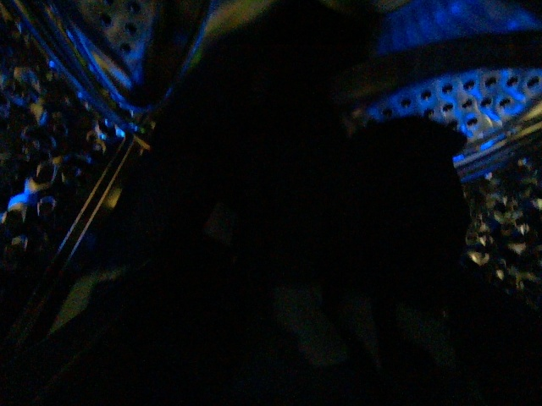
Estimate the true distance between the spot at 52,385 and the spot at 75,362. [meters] 0.005 meters
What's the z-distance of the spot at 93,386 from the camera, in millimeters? 64 millimeters
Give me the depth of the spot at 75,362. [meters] 0.062 meters
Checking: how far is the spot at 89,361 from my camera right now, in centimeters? 6.4 centimeters
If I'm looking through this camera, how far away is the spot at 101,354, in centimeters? 6.7 centimeters
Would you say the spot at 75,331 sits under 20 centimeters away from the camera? Yes
